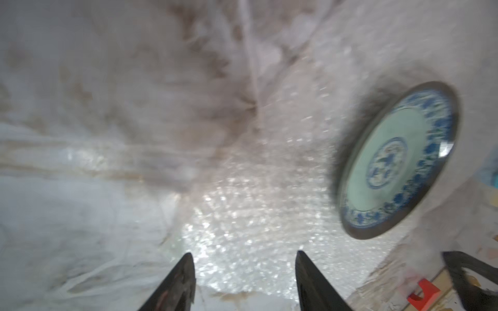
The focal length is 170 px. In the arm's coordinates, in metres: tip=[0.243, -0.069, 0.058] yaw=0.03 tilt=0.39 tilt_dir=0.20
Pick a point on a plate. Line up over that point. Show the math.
Plate: at (399, 158)
Where the gripper would land: (224, 206)
Error right in the image ≈ 0.195 m
Error up in the image ≈ 0.007 m
Image right, in the arm's axes = (cos(yaw), sin(yaw)) = (cos(0.03), sin(0.03)) = (1.000, 0.030)
Image up, in the arm's axes = (-sin(yaw), cos(yaw)) = (-0.030, 1.000)
Move = error right × image right + error up × image up = 0.195 × (1.000, 0.030) + 0.007 × (-0.030, 1.000) = (0.195, 0.013) m
New position = tip + move = (0.243, -0.069) + (0.195, 0.013) = (0.438, -0.056) m
Length of the move = √(0.195² + 0.013²) = 0.195 m
Lined up before moving (within 0.02 m)? 0.195 ≥ 0.02, so no
